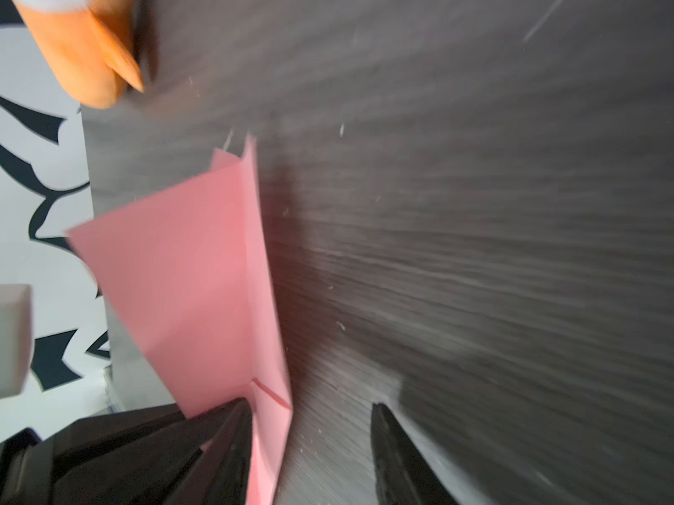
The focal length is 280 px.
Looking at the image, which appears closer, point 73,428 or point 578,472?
point 578,472

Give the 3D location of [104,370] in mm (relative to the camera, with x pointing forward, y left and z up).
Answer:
(529, 473, -225)

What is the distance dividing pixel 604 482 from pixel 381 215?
0.08 metres

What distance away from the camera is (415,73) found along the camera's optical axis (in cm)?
8.5

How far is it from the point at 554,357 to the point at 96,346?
0.70 meters

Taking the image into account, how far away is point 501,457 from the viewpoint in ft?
0.27

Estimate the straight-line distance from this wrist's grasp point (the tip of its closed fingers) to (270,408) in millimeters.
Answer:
61

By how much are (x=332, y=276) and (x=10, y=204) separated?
0.59 metres

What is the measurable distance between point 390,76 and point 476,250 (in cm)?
5.5

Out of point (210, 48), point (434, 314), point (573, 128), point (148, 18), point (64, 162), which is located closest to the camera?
point (573, 128)

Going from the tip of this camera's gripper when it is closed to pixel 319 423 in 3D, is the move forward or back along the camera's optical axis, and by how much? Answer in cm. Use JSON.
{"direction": "forward", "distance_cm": 3.6}

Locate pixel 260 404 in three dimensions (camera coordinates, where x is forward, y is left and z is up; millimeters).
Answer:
(148, 42, -77)

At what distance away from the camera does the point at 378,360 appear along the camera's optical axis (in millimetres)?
105

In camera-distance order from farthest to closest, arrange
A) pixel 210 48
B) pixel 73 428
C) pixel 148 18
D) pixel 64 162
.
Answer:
pixel 64 162 → pixel 148 18 → pixel 210 48 → pixel 73 428

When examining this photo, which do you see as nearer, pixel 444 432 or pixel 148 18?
pixel 444 432

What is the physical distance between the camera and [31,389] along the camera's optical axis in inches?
17.77

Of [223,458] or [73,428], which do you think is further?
[73,428]

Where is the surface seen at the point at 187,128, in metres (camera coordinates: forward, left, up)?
(0.181, 0.101, 0.077)

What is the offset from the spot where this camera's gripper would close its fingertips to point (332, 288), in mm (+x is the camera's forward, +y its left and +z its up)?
(21, -7, 38)

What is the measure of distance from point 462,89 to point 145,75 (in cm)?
25.5

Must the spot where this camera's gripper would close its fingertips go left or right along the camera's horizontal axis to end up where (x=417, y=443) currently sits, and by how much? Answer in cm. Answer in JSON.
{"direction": "right", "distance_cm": 3.7}

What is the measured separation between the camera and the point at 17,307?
7.8 centimetres

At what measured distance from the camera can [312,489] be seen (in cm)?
13.8

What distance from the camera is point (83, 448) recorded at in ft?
0.37

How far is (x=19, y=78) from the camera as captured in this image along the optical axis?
0.39m

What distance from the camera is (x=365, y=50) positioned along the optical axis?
3.70 inches
